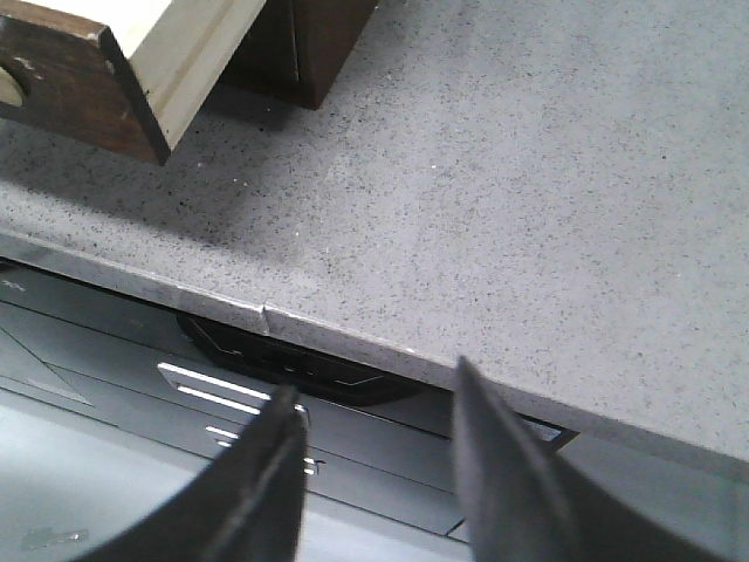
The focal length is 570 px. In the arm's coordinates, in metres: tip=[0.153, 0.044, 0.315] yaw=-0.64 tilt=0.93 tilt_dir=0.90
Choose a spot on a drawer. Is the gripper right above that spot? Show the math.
Drawer: at (115, 76)
Spot straight below the gripper: (375, 555)
Offset right in the image: about -0.101 m
Offset up in the image: about 0.151 m
Image right, in the arm's axes = (cos(yaw), sin(yaw)) = (cos(-0.64), sin(-0.64)) = (0.802, -0.597)
Image up, in the arm's axes = (-sin(yaw), cos(yaw)) = (0.597, 0.802)
Move = offset right * image right + offset up * image up = -0.101 * (0.802, -0.597) + 0.151 * (0.597, 0.802) = (0.009, 0.181) m
Goal = tip + move = (0.153, 0.044) + (0.009, 0.181) = (0.162, 0.225) m
Length of the move = sqrt(0.009^2 + 0.181^2) = 0.181 m
Lined up (within 0.02 m)? 0.181 >= 0.02, so no
